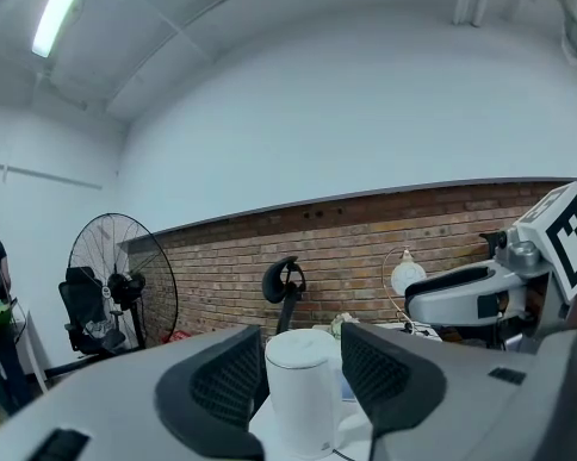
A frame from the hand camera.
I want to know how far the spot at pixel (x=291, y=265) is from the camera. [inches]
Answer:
approx. 29.6 inches
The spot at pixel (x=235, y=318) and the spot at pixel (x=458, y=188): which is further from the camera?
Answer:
the spot at pixel (x=235, y=318)
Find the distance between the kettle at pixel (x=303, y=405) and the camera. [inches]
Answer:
approx. 8.7 inches
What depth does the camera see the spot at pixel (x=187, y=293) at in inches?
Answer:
approx. 53.1 inches
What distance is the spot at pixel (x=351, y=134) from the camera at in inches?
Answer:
approx. 32.7 inches
